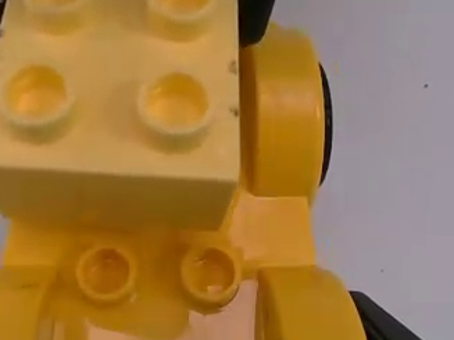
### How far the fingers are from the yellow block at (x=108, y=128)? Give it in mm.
Approximately 44mm.

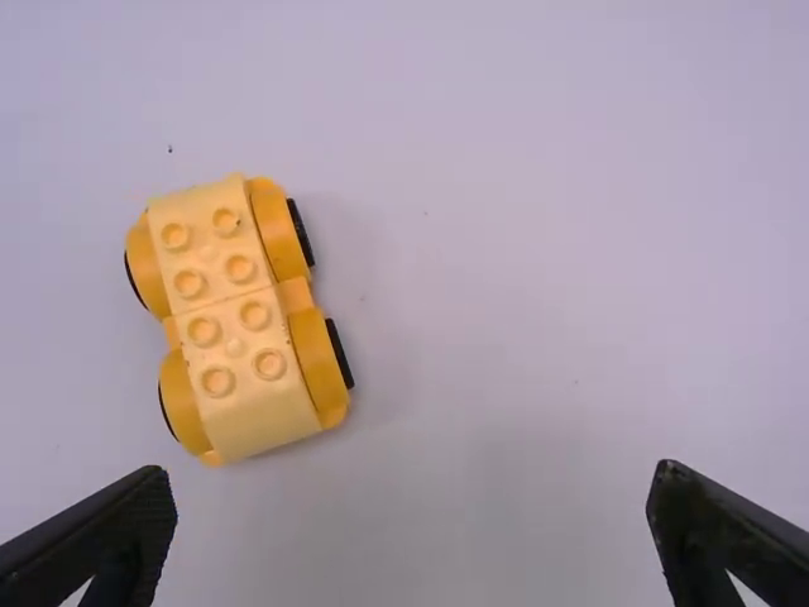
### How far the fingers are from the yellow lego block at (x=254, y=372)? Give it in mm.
Approximately 71mm.

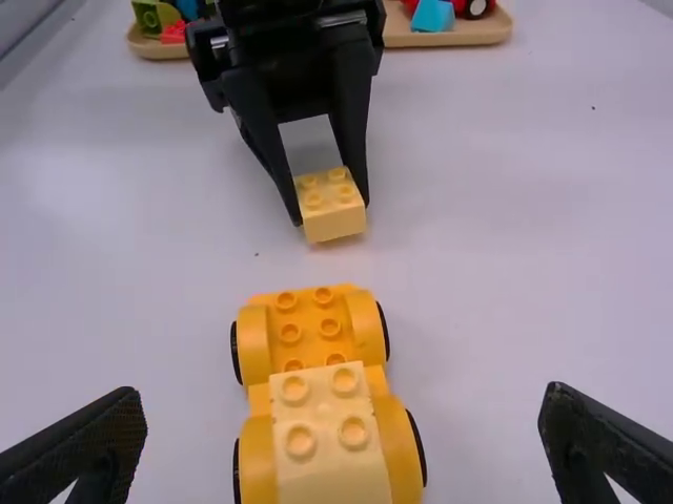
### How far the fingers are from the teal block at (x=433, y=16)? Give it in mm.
Approximately 402mm.

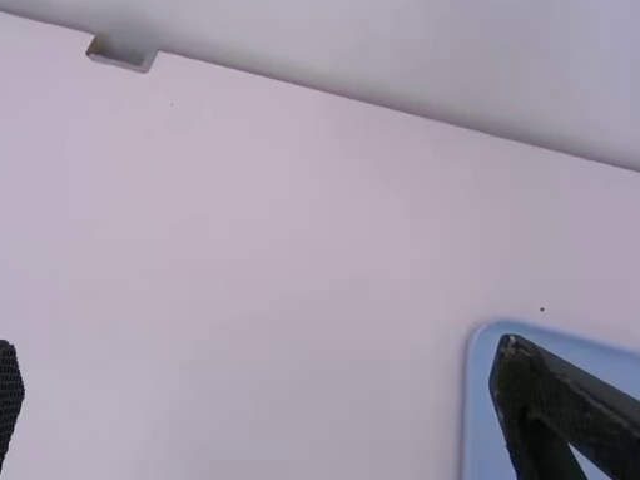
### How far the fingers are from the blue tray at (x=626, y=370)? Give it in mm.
Approximately 412mm.

